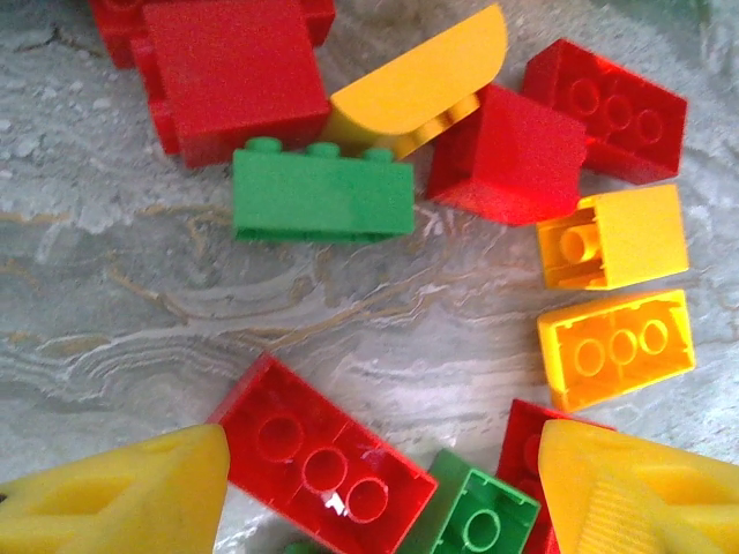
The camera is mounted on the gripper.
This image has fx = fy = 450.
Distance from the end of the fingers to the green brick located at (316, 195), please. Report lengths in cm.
6.3
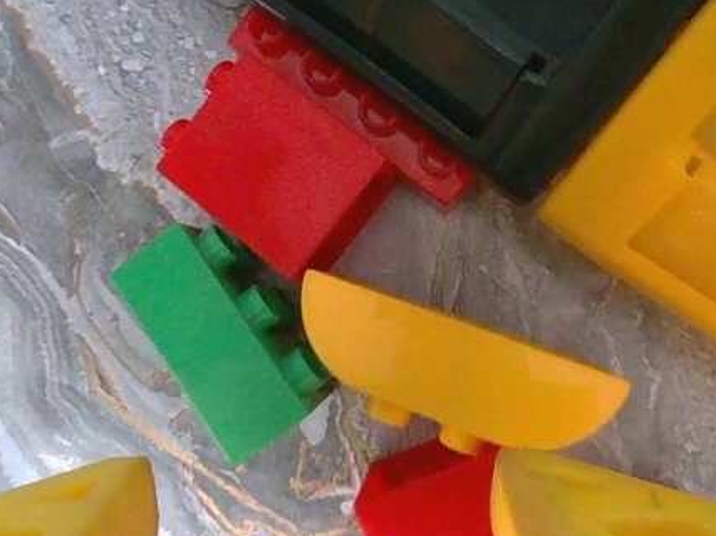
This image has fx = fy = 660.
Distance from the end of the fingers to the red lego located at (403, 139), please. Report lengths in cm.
7.6
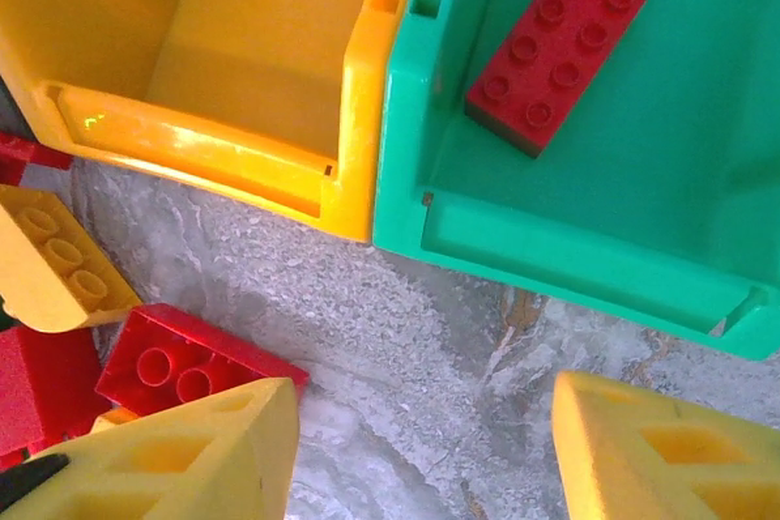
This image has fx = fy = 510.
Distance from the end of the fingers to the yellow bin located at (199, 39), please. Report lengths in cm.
17.4
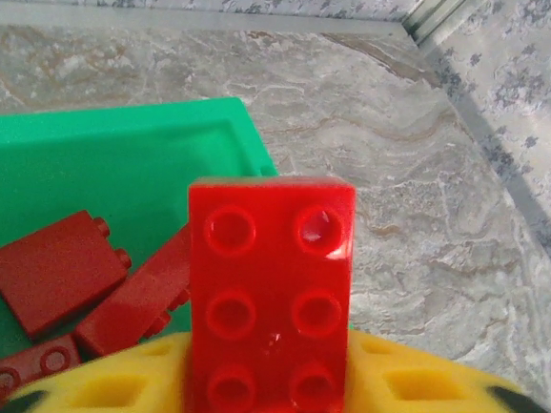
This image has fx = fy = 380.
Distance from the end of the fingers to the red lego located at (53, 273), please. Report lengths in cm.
8.3
